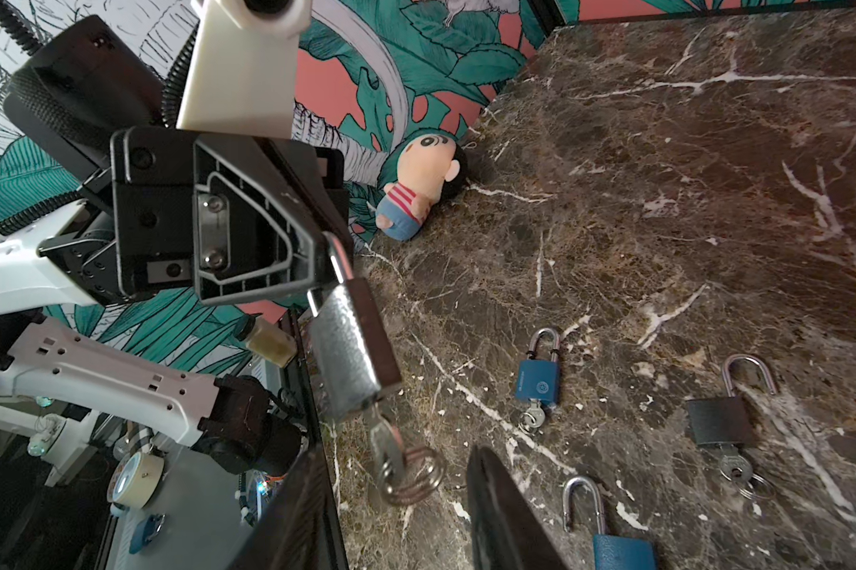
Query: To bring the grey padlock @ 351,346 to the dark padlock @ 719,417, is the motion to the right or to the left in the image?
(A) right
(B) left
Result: A
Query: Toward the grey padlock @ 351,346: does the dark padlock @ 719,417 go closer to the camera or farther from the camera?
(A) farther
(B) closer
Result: B
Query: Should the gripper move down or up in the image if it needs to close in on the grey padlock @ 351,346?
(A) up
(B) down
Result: A
